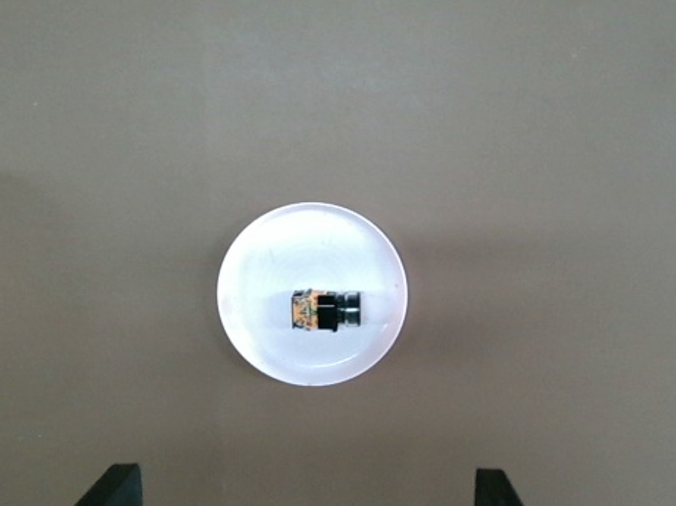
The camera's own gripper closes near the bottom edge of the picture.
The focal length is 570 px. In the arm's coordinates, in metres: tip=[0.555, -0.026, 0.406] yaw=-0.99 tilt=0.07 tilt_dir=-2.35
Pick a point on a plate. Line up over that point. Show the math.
Plate: at (310, 244)
Going straight down, the gripper lands at: (330, 260)
Gap right in the image ≈ -0.019 m
Gap up in the image ≈ 0.016 m
Image right, in the arm's axes = (cos(yaw), sin(yaw)) = (cos(-0.99), sin(-0.99)) = (0.549, -0.836)
Image up, in the arm's axes = (-sin(yaw), cos(yaw)) = (0.836, 0.549)
Move = gap right * image right + gap up * image up = -0.019 * (0.549, -0.836) + 0.016 * (0.836, 0.549) = (0.003, 0.025) m
Target = tip + move = (0.555, -0.026) + (0.003, 0.025) = (0.558, -0.001) m
Distance to move = sqrt(0.003^2 + 0.025^2) = 0.025 m
Lined up before the move (within 0.02 m)? 0.025 >= 0.02, so no
